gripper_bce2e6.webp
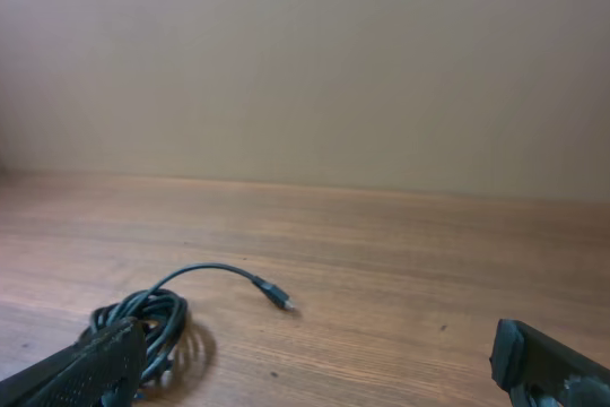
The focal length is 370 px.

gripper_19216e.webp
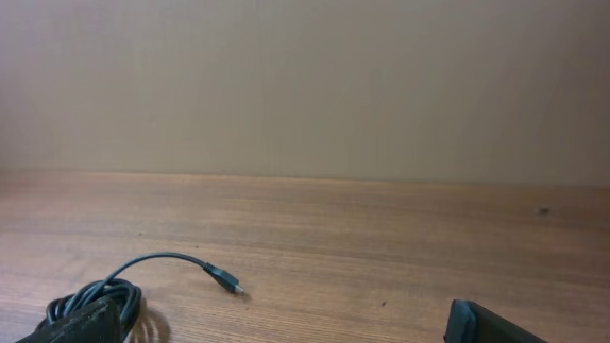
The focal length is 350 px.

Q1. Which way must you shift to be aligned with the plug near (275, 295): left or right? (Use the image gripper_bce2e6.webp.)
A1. Left.

